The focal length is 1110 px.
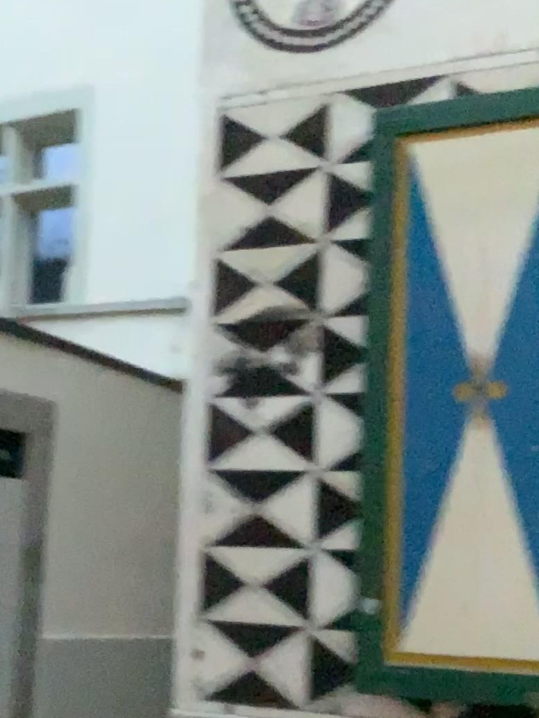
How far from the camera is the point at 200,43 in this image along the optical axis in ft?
14.1

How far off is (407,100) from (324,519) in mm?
1436

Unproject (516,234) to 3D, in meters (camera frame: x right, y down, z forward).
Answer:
(0.77, -0.38, 3.57)

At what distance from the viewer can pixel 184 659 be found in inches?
150

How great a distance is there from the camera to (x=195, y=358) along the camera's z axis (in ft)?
13.3

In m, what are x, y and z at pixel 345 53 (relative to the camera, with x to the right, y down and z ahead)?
(0.26, -1.06, 4.01)

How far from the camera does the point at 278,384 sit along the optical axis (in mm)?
3882

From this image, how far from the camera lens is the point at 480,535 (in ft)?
11.3

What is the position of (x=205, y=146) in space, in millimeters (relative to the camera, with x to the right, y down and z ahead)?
(-240, -786, 4196)

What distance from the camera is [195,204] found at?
166 inches

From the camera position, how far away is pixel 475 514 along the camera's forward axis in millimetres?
3447

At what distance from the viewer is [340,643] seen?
11.9ft

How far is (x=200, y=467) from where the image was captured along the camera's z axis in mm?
3951

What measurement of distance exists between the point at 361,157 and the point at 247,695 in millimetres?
1883
